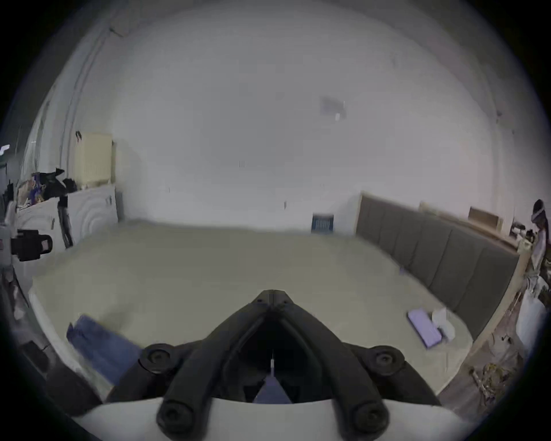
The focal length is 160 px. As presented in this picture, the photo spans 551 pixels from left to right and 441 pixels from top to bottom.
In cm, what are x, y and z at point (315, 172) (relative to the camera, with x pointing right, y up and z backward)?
(29.5, 36.2, -115.5)

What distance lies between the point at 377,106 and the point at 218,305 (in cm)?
172.2

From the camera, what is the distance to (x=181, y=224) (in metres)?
1.219

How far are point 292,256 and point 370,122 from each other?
1.238 metres

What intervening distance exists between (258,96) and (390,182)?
1286 mm

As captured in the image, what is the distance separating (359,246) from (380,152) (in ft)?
2.769

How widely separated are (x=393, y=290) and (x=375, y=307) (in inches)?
5.67

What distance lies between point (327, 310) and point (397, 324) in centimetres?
24.2

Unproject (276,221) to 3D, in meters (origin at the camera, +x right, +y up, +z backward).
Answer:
(0.005, -0.005, -1.244)

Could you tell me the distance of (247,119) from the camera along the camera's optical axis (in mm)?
1035

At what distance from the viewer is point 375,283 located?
551 millimetres

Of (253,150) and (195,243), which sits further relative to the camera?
(253,150)

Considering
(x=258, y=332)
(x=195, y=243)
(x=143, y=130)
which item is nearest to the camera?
(x=258, y=332)

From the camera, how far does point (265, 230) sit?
122.8 cm

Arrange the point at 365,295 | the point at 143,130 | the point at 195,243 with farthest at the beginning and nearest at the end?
1. the point at 143,130
2. the point at 195,243
3. the point at 365,295

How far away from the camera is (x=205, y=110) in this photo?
995mm

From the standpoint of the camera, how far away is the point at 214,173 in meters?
1.137

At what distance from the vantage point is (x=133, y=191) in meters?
1.141

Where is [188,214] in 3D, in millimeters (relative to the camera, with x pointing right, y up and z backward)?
(-708, 56, -1208)

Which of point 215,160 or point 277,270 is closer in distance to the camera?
point 277,270

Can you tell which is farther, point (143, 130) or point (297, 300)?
point (143, 130)

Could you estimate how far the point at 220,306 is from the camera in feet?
1.471

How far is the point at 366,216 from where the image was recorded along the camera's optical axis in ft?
3.399
